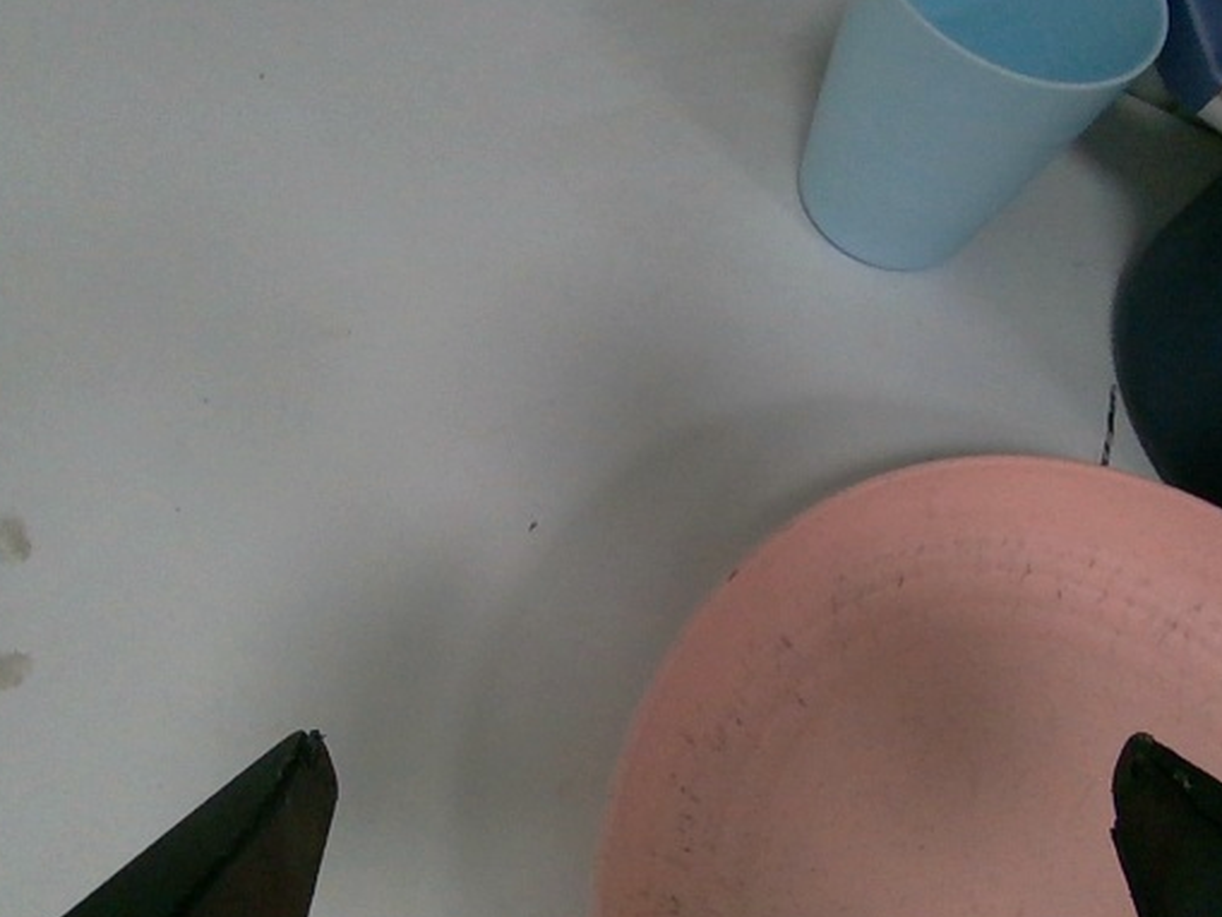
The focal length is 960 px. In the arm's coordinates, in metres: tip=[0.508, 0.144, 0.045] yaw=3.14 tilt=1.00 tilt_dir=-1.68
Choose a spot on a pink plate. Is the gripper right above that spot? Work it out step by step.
Pink plate: pixel (865, 898)
Spot straight below the gripper: (547, 887)
Offset right in the picture ≈ 0.072 m
Offset up in the picture ≈ -0.001 m
Picture right, in the arm's axes = (cos(yaw), sin(yaw)) = (cos(3.14), sin(3.14)) = (-1.000, 0.002)
Picture up, in the arm's axes = (-sin(yaw), cos(yaw)) = (-0.002, -1.000)
Move = offset right · picture right + offset up · picture up = 0.072 · (-1.000, 0.002) + (-0.001) · (-0.002, -1.000) = (-0.072, 0.001) m
New position = tip + move = (0.508, 0.144) + (-0.072, 0.001) = (0.436, 0.145) m
Length of the move = √((-0.072)² + 0.001²) = 0.072 m
Lined up (within 0.02 m)? 0.072 ≥ 0.02, so no
